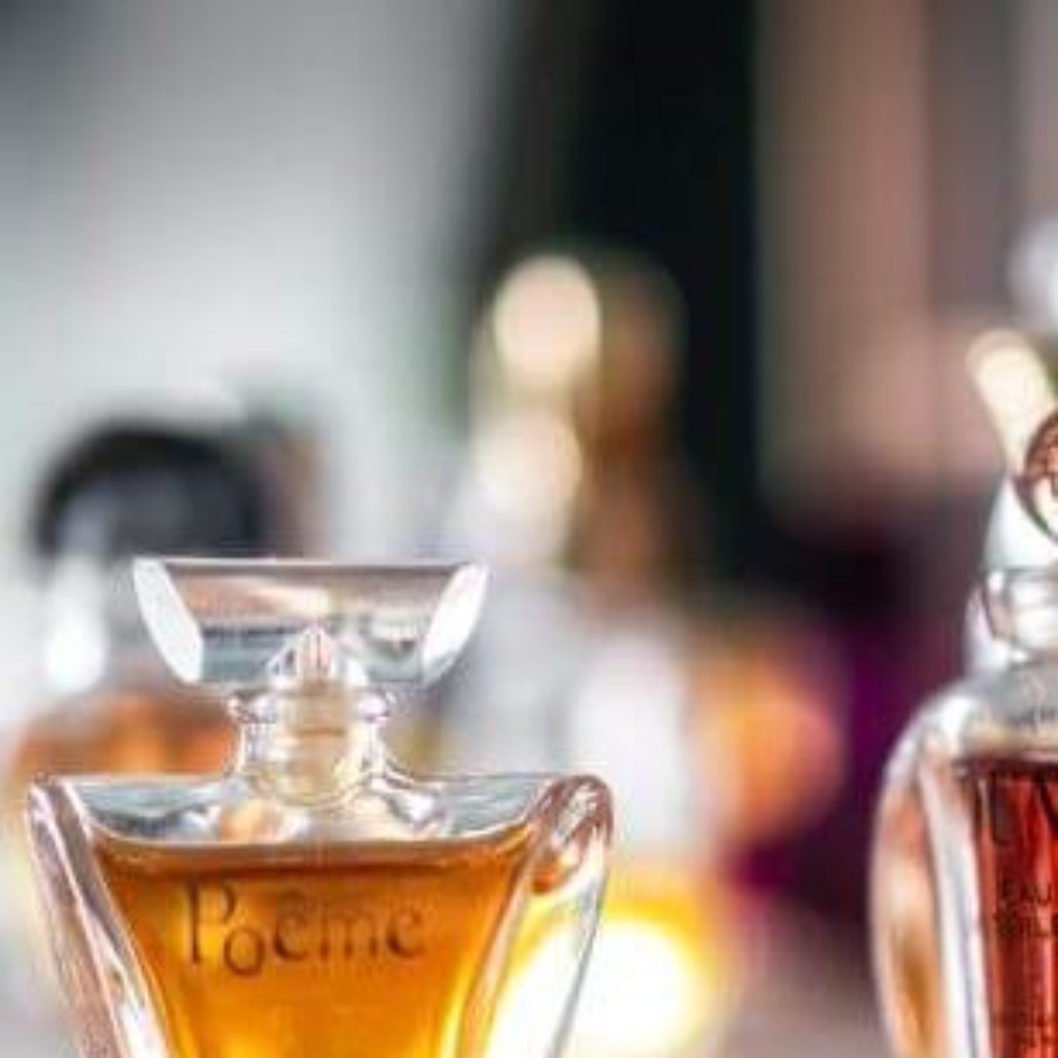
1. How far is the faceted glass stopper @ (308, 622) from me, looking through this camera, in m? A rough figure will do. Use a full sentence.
The camera is separated from the faceted glass stopper @ (308, 622) by 0.42 m.
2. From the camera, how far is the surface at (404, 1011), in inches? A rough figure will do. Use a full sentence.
The camera sees the surface at (404, 1011) at a depth of 17 in.
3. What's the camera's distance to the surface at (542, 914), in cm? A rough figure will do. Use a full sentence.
The surface at (542, 914) is at a depth of 43 cm.
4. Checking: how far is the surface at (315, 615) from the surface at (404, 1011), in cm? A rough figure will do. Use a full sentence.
Between the surface at (315, 615) and the surface at (404, 1011), the distance is 3 cm.
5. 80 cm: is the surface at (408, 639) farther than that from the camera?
No
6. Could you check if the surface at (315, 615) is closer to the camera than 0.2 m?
No
